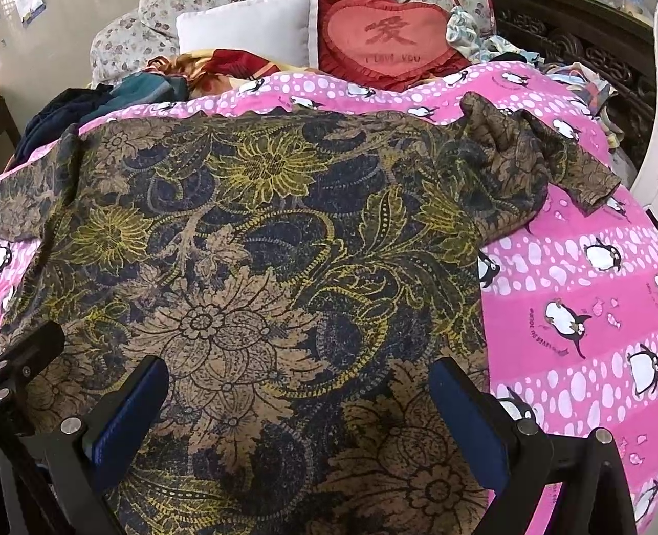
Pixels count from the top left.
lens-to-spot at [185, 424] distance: 0.16 metres
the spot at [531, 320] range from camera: 0.21 metres
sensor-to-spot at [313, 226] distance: 0.24 metres
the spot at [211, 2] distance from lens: 0.61 metres
